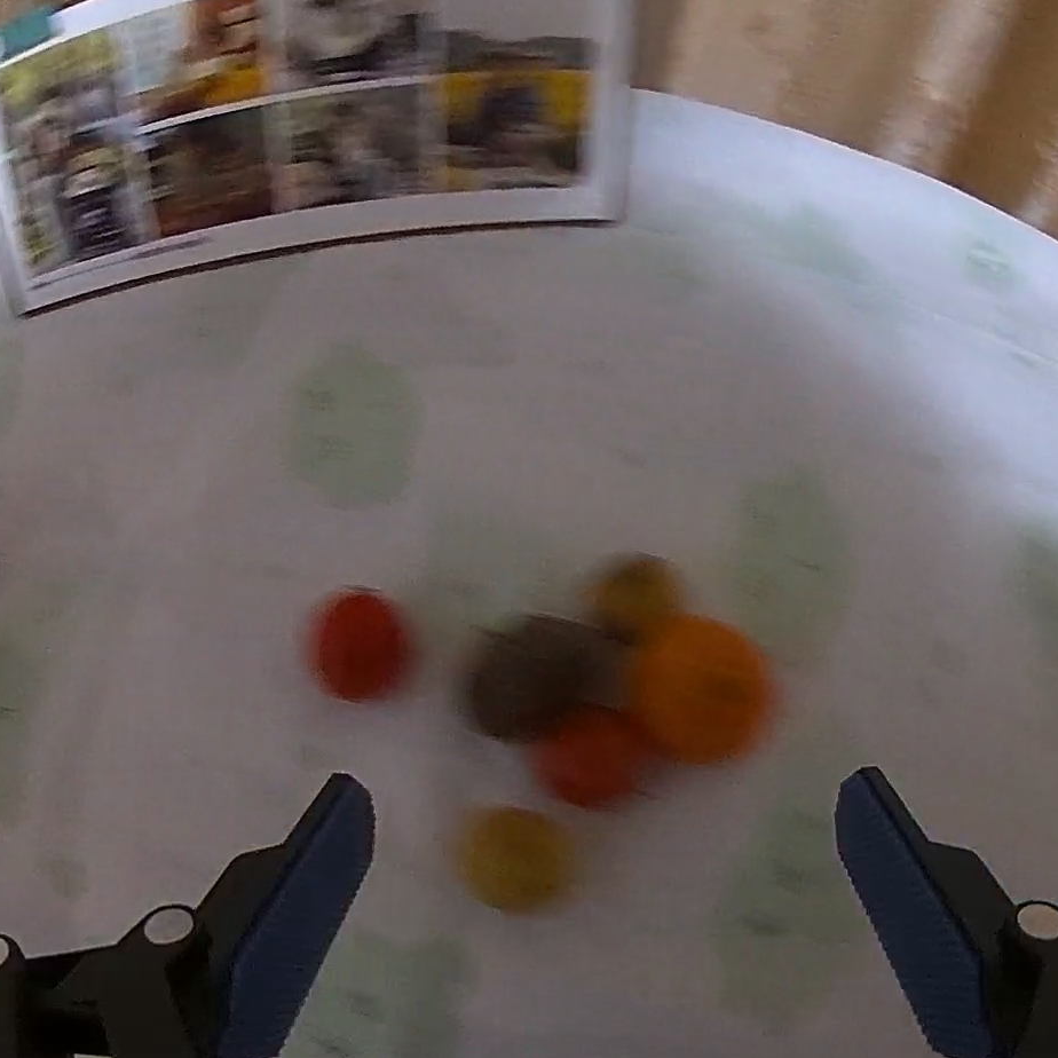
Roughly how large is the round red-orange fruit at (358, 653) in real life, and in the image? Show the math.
Actual span ≈ 2.9 cm
Edges: (358, 589), (358, 701)
Span in the image = 701 - 589 = 112 px
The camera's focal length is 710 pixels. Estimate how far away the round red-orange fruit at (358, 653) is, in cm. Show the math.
Depth = focal length * actual span / span in the image = 710 * 2.9 / 112 = 18.4 cm
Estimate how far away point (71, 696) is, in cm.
17.1
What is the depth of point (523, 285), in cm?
26.7
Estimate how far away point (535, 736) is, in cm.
17.4
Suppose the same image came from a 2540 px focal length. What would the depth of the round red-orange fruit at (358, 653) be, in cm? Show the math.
Depth = focal length * actual span / span in the image = 2540 * 2.9 / 112 = 65.8 cm
